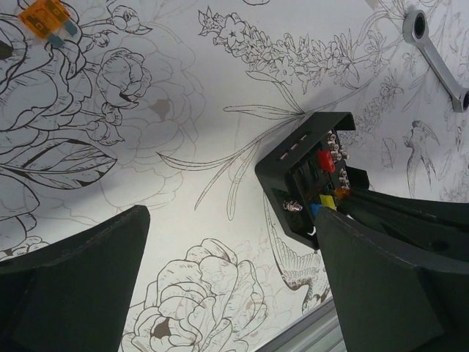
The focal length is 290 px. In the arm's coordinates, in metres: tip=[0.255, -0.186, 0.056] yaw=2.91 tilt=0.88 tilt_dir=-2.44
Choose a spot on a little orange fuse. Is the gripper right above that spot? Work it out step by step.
Little orange fuse: at (46, 16)
Where the gripper would land: (179, 190)
Offset right in the image: about -0.064 m
Offset up in the image: about 0.095 m
Image right, in the arm's axes = (cos(yaw), sin(yaw)) = (cos(2.91), sin(2.91)) = (-0.973, 0.230)
Image up, in the arm's axes = (-sin(yaw), cos(yaw)) = (-0.230, -0.973)
Move = offset right * image right + offset up * image up = -0.064 * (-0.973, 0.230) + 0.095 * (-0.230, -0.973) = (0.040, -0.107) m
Target = tip + move = (0.255, -0.186) + (0.040, -0.107) = (0.295, -0.293) m
Length of the move = sqrt(0.040^2 + (-0.107)^2) = 0.114 m
Lined up (within 0.02 m)? 0.114 >= 0.02, so no
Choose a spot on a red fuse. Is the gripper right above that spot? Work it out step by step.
Red fuse: at (325, 155)
Where the gripper would land: (179, 190)
Offset right in the image: about 0.110 m
Offset up in the image: about 0.018 m
Image right, in the arm's axes = (cos(yaw), sin(yaw)) = (cos(2.91), sin(2.91)) = (-0.973, 0.230)
Image up, in the arm's axes = (-sin(yaw), cos(yaw)) = (-0.230, -0.973)
Move = offset right * image right + offset up * image up = 0.110 * (-0.973, 0.230) + 0.018 * (-0.230, -0.973) = (-0.111, 0.008) m
Target = tip + move = (0.255, -0.186) + (-0.111, 0.008) = (0.144, -0.178) m
Length of the move = sqrt((-0.111)^2 + 0.008^2) = 0.111 m
Lined up (within 0.02 m)? 0.111 >= 0.02, so no
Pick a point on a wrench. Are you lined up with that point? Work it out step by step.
Wrench: at (415, 25)
Where the gripper would land: (179, 190)
Offset right in the image: about 0.292 m
Offset up in the image: about 0.148 m
Image right, in the arm's axes = (cos(yaw), sin(yaw)) = (cos(2.91), sin(2.91)) = (-0.973, 0.230)
Image up, in the arm's axes = (-sin(yaw), cos(yaw)) = (-0.230, -0.973)
Move = offset right * image right + offset up * image up = 0.292 * (-0.973, 0.230) + 0.148 * (-0.230, -0.973) = (-0.318, -0.077) m
Target = tip + move = (0.255, -0.186) + (-0.318, -0.077) = (-0.063, -0.263) m
Length of the move = sqrt((-0.318)^2 + (-0.077)^2) = 0.327 m
Lined up (within 0.02 m)? 0.327 >= 0.02, so no
